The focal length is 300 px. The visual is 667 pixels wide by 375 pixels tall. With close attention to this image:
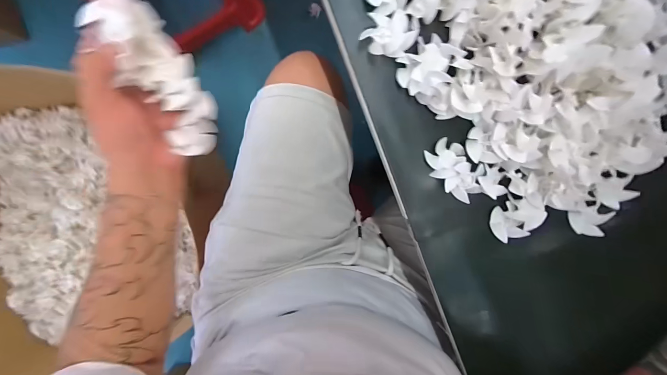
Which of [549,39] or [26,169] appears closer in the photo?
[549,39]

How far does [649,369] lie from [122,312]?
0.565m

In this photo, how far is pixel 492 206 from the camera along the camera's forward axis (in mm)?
321

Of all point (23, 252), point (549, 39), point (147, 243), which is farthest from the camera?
point (23, 252)

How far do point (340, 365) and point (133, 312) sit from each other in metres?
0.215

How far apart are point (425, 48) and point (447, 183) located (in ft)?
0.449

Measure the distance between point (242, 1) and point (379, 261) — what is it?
0.859 m

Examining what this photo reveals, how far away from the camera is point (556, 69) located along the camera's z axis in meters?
0.258

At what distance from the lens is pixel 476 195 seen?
12.51 inches

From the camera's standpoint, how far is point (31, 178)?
830mm

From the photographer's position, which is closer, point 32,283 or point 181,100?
point 181,100

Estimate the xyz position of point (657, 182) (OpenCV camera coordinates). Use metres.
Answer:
(0.430, -0.007, 0.399)

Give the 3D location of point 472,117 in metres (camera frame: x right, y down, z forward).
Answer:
(0.139, -0.069, 0.299)

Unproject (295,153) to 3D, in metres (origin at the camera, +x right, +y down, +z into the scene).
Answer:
(-0.053, -0.047, 0.422)

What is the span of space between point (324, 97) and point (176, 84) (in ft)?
0.658

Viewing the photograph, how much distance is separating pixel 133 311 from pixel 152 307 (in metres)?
0.018

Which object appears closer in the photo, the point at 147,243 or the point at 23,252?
the point at 147,243

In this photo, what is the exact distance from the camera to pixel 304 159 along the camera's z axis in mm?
423

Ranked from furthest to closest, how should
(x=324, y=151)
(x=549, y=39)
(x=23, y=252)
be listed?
(x=23, y=252), (x=324, y=151), (x=549, y=39)

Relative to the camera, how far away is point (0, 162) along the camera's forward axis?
0.812 m

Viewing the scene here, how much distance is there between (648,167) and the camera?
304 millimetres

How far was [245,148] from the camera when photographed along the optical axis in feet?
1.501

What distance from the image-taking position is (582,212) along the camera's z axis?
0.323 meters
